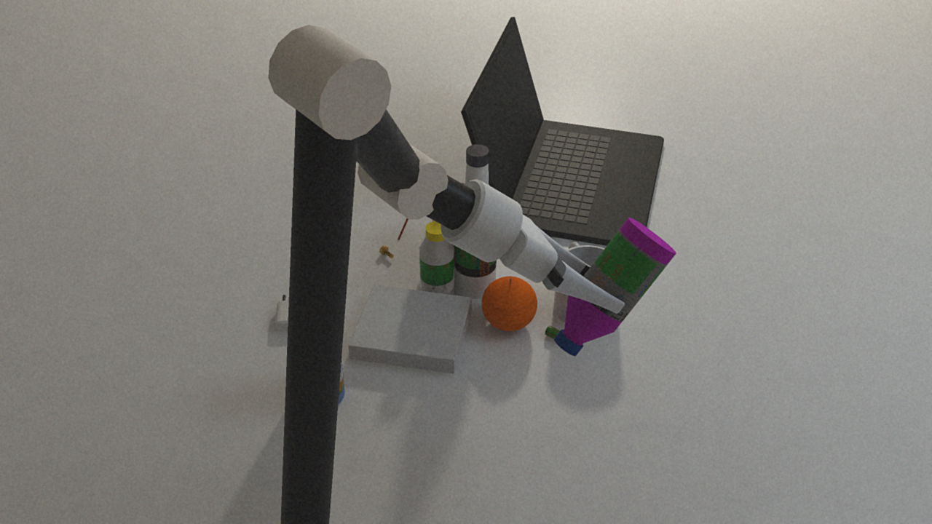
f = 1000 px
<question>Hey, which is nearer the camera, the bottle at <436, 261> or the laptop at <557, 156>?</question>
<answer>That's the bottle.</answer>
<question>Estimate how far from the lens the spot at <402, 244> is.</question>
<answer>Roughly 1.52 metres from the viewpoint.</answer>
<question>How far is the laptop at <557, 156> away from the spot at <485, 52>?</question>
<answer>0.43 metres</answer>
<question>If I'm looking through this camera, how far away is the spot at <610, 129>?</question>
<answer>I'd estimate 1.77 metres.</answer>
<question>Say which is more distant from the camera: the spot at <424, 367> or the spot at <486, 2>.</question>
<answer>The spot at <486, 2> is the more distant one.</answer>
